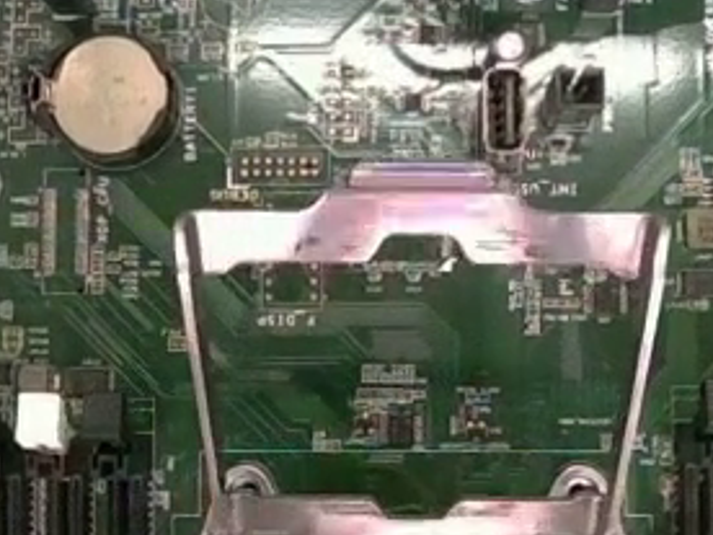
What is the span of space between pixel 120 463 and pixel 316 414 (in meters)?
0.033

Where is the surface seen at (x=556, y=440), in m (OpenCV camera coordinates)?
(0.033, 0.029, 0.169)

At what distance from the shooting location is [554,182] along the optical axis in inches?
6.87

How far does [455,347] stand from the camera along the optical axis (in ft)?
0.562

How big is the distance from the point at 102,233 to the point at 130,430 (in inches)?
1.39

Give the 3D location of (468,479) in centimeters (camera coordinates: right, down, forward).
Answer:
(1.9, 3.5, 16.8)

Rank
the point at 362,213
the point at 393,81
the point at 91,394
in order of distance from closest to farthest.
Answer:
the point at 362,213 < the point at 91,394 < the point at 393,81

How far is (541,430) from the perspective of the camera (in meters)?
0.169

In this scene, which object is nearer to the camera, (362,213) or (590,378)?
(362,213)

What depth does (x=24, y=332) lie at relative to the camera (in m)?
0.175

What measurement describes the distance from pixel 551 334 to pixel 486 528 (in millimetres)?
34

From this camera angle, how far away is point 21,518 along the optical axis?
16.7 cm

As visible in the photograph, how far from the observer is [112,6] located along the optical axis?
18.2cm

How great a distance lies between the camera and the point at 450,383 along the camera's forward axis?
0.171 m

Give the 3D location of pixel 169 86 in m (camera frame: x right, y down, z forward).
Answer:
(-0.031, -0.030, 0.176)

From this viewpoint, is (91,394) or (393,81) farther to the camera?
(393,81)

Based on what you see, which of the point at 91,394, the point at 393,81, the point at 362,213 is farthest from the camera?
the point at 393,81

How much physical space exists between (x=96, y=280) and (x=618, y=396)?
9.0 cm

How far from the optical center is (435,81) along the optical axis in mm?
178

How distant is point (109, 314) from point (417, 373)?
2.08 inches

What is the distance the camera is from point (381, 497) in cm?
16.8

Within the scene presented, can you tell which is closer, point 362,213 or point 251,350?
point 362,213

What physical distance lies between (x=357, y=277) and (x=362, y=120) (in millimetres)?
27
